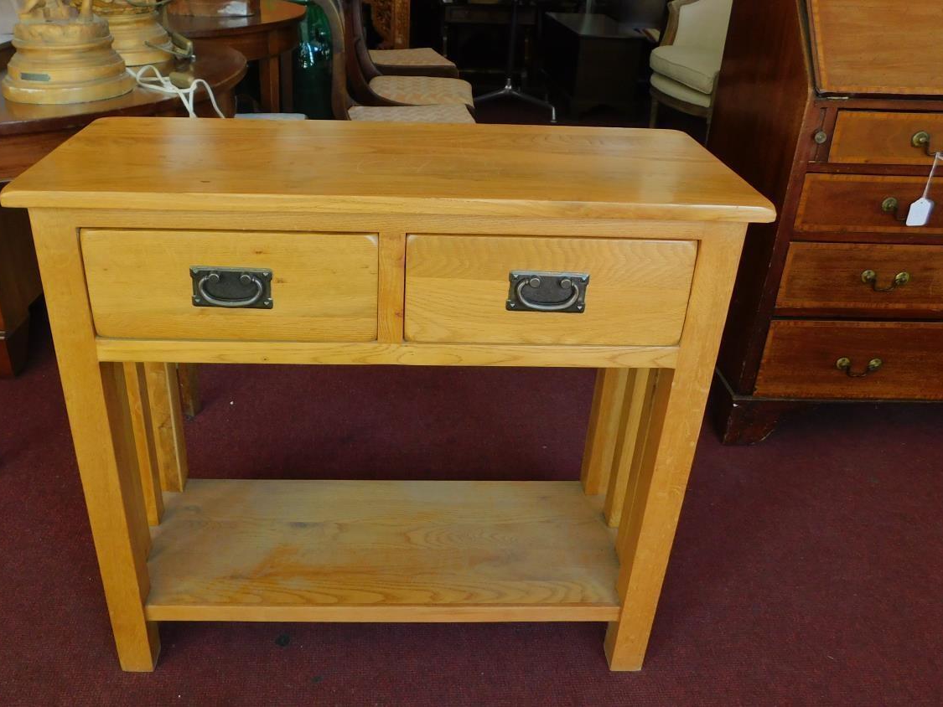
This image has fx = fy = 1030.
How far does the lower shelf at (383, 551) extend at its longest? Report lengths in meters. Number only. 0.70
Tell me how far into the scene the lower shelf at (383, 551) sits, measured from the camera. Report lengths in meters. Number only. 1.56
From the camera, how far is the striped seat cushion at (412, 113)? Report lengths in meters. Number only. 2.75
